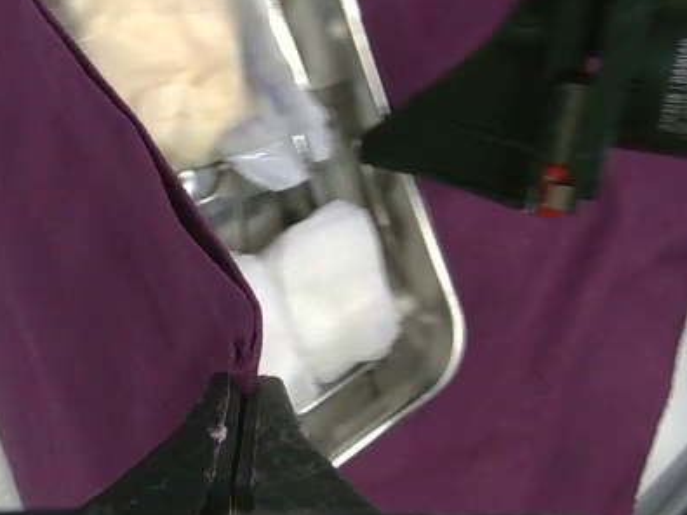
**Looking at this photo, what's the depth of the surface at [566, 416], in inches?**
Estimated at 17.2 inches.

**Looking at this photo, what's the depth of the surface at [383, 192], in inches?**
Estimated at 12.5 inches.

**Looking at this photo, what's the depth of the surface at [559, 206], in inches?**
Estimated at 10.1 inches.

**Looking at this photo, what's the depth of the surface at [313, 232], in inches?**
Estimated at 11.6 inches.

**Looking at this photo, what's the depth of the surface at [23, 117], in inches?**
Estimated at 7.2 inches.

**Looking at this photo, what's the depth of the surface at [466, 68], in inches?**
Estimated at 10.7 inches.

